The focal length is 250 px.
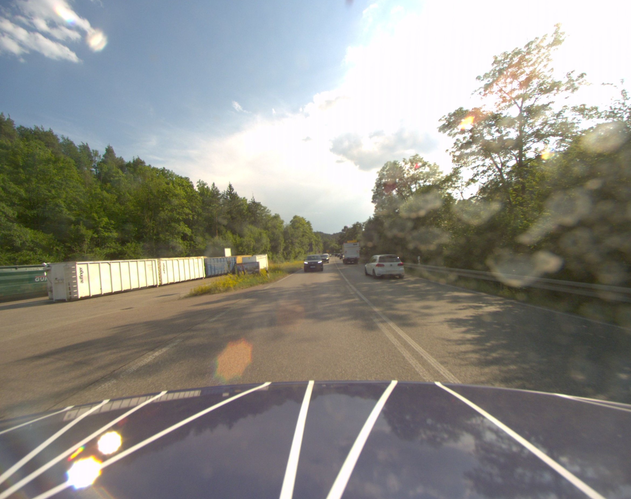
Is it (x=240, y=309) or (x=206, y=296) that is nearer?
(x=240, y=309)

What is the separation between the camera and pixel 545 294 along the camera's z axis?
279 inches

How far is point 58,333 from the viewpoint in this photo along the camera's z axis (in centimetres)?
780

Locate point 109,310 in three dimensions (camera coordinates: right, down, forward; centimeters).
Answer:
(-1064, 313, 1237)

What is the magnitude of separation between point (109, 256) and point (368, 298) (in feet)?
152

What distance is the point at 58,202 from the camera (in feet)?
104

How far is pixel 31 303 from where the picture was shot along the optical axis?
1669 cm

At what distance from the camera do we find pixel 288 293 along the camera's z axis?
35.4 ft

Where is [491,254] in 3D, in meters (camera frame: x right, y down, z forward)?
(8.66, 0.25, 12.24)

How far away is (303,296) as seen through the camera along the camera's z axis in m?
9.86

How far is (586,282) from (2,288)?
101 feet

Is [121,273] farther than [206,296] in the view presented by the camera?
Yes

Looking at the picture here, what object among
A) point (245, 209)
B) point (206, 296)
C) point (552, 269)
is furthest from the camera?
point (245, 209)

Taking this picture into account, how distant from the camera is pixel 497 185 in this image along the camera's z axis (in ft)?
56.6

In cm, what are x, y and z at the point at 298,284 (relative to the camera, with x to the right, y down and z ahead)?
(-101, 203, 1403)

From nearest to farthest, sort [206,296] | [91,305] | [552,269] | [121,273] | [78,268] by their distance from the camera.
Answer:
[552,269], [206,296], [91,305], [78,268], [121,273]

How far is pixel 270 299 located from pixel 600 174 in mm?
10367

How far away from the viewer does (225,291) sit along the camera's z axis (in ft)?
43.9

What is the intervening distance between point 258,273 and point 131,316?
9698mm

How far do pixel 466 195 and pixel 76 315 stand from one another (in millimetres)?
28782

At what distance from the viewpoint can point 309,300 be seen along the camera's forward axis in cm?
898

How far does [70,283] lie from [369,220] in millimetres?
36038

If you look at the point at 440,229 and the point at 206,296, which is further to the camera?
the point at 440,229
